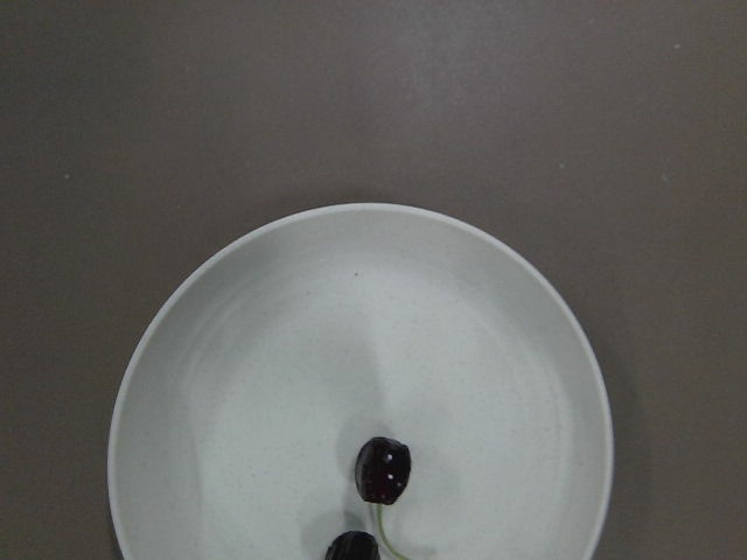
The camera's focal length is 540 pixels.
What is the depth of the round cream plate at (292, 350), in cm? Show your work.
Physical size ≈ 19.1 cm
Edges: (121, 382), (602, 382)
Size in the image = 602 − 121 = 481 px
Distance from the camera = focal length × physical size ÷ size in the image = 540 × 19.1 ÷ 481 = 21.4 cm
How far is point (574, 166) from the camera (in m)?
0.262
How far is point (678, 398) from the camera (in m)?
0.257
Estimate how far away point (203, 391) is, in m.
0.230
